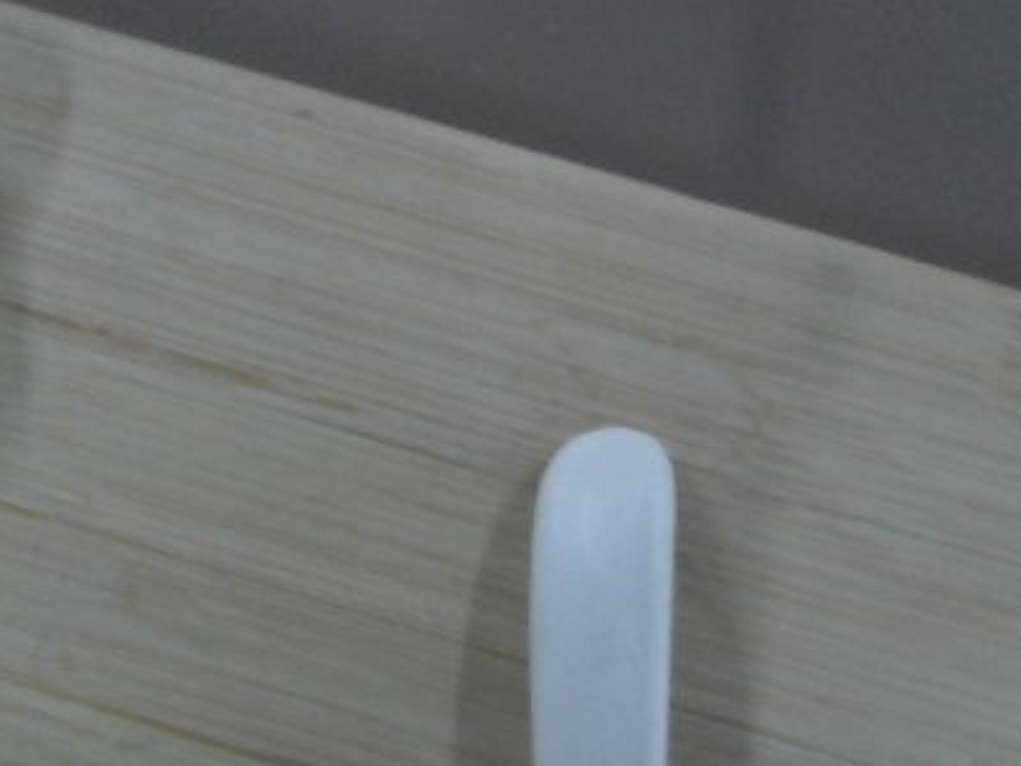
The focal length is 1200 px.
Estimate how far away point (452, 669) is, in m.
0.159
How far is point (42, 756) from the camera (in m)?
0.160
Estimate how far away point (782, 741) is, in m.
0.158
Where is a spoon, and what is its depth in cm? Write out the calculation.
Position in the image: (602, 697)
Edges: (532, 703), (669, 705)
Apparent span = sqrt((669 - 532)**2 + (705 - 703)**2) = 137 px
Physical span ~ 1.7 cm
Depth = focal length * physical span / apparent span = 1200 * 1.7 / 137 = 14.9 cm
